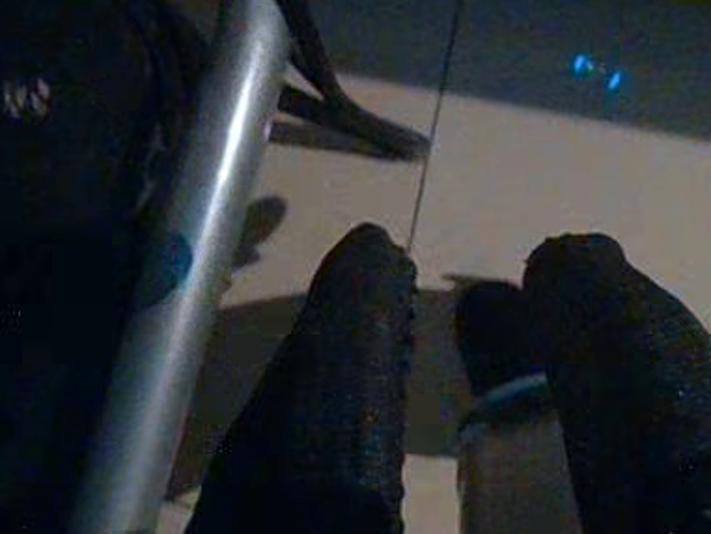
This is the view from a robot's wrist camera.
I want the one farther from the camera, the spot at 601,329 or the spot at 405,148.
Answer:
As for the spot at 601,329 and the spot at 405,148, the farther away is the spot at 405,148.
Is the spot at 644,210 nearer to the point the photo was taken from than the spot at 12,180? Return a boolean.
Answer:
false
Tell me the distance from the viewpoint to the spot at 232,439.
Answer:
The spot at 232,439 has a depth from the camera of 2.7in.
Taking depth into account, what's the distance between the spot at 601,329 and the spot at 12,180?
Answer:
The vector from the spot at 601,329 to the spot at 12,180 has a length of 8.5in.
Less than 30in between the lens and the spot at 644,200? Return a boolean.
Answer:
true
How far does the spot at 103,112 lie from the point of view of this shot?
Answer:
From the look of it, the spot at 103,112 is 9.4in from the camera.
